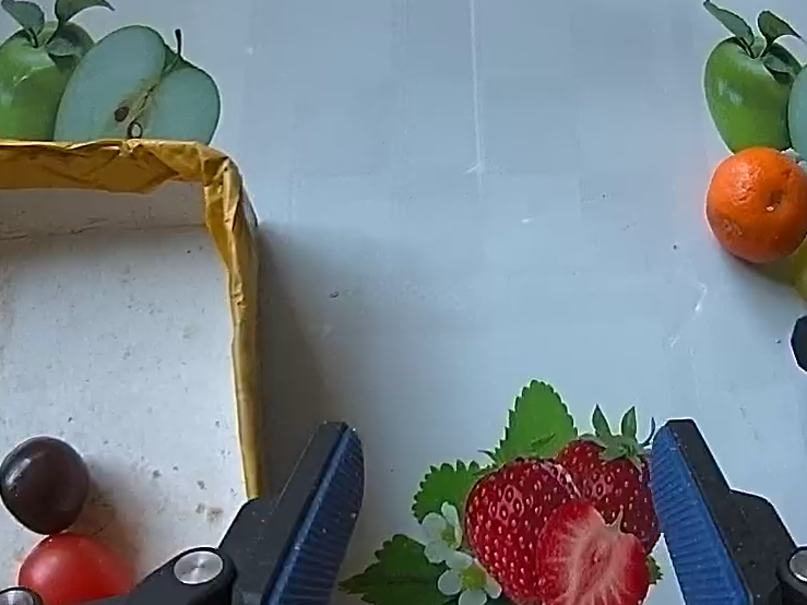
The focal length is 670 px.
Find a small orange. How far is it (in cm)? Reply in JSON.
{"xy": [759, 193], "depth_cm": 19.1}
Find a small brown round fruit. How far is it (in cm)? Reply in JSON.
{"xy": [44, 479], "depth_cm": 13.0}
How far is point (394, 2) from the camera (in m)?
0.20
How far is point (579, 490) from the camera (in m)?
0.18
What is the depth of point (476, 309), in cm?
19.2
